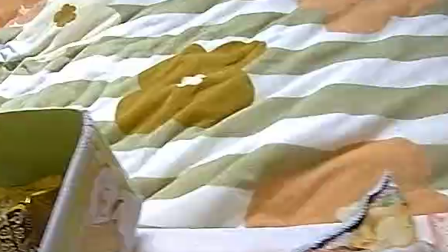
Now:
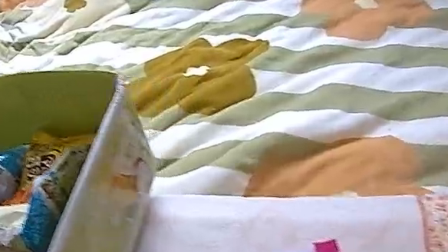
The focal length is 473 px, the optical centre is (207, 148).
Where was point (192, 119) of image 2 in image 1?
[189, 133]
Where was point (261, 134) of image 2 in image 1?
[262, 146]
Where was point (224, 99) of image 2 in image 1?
[221, 109]
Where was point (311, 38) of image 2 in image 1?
[310, 35]
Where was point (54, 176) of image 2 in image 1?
[25, 229]
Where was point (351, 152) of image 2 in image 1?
[358, 158]
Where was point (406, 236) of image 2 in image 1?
out of view
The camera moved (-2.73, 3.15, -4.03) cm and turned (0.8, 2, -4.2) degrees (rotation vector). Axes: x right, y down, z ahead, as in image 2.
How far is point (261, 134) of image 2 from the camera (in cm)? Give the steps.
Same point in image 1: (262, 146)
Lens distortion: small
With the camera's turn undone = (262, 146) rotated by (-0.8, -2, 4.2) degrees = (245, 156)
Shift in y = 156 - 134 = 22 px
Pixels from centre = 156 - 148 = 8 px
Depth = (focal length * move down - pixels from centre * move ahead) / shift = (473 * 3.15 - 8 * (-4.03)) / 22 = (1489.95 - (-32.24)) / 22 = 1522.19 / 22 = 69.2 cm
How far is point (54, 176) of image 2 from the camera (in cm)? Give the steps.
Same point in image 1: (25, 229)
Lens distortion: too large to triangulate
Depth ≈ 34.2 cm
